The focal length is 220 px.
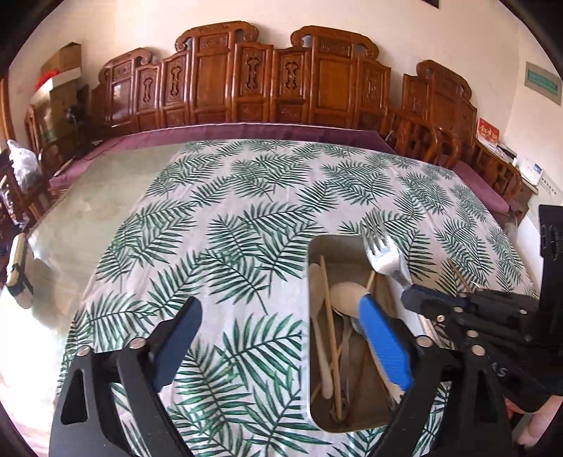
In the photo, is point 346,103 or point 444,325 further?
point 346,103

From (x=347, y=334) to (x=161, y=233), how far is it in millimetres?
304

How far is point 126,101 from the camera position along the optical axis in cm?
96.6

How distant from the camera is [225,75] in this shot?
0.947 meters

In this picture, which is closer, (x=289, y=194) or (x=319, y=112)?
(x=289, y=194)

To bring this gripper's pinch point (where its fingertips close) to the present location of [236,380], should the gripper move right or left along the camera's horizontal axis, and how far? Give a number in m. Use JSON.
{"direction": "left", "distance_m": 0.044}

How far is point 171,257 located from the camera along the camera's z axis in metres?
0.282

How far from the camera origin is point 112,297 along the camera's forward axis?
224 millimetres

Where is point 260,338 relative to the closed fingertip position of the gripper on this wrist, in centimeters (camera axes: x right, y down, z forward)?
(-2.2, 7.1, 8.4)

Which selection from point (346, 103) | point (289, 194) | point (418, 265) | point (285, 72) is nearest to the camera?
point (418, 265)

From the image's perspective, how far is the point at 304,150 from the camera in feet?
1.798

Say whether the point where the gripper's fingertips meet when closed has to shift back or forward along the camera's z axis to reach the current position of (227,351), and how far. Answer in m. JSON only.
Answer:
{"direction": "forward", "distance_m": 0.070}

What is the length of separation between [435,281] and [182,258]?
382 millimetres

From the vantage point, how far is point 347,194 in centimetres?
41.0

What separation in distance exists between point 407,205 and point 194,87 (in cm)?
127.8

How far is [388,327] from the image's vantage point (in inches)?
3.29

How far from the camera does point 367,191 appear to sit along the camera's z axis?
425 mm

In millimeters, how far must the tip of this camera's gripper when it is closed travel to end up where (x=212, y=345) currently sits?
130

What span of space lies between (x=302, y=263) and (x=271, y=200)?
0.145 metres

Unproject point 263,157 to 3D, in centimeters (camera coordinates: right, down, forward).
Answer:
(-4.4, -20.2, 50.5)

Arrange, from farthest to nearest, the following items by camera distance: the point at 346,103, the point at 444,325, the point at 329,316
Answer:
the point at 346,103, the point at 329,316, the point at 444,325

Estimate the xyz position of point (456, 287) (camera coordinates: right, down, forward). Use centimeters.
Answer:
(28.6, 7.9, 26.1)

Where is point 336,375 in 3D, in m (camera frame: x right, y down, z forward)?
(0.055, 0.137, 0.181)

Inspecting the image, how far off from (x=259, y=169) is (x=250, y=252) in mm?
242

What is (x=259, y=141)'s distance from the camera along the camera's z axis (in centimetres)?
58.2

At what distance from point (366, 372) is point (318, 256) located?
0.150m

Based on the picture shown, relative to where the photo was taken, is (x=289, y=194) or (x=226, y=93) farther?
(x=226, y=93)
